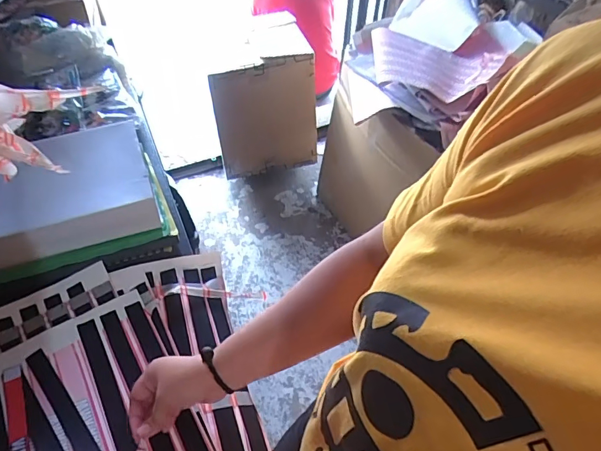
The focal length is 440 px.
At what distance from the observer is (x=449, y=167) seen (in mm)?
334

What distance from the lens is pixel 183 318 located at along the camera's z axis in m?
0.606

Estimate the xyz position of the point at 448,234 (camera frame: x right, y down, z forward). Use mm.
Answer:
(84, 6, 272)

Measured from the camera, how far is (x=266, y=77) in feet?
5.039

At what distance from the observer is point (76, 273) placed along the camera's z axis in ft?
2.008

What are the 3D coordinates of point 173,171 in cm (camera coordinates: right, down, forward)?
(-55.6, -23.1, 183.8)

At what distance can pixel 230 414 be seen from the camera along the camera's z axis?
51.7cm

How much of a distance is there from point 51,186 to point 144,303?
0.234 metres

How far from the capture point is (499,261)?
0.813ft

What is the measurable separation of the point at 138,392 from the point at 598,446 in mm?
422

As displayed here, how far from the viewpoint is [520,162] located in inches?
10.07

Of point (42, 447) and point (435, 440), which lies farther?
point (42, 447)

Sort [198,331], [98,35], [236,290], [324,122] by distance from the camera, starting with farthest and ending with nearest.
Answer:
[324,122] → [236,290] → [98,35] → [198,331]

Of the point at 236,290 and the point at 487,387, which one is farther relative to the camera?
the point at 236,290

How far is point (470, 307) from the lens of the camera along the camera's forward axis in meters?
0.239

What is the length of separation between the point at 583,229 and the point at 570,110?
6.6 centimetres

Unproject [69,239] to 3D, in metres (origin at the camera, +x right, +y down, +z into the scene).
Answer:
(-0.349, 0.021, 0.614)

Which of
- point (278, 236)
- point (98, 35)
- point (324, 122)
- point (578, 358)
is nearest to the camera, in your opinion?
point (578, 358)

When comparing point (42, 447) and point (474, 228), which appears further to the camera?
point (42, 447)

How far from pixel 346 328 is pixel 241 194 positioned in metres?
1.401

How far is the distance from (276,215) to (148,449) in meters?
1.326

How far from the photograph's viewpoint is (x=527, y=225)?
0.785ft

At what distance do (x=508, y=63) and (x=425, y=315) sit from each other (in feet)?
2.868
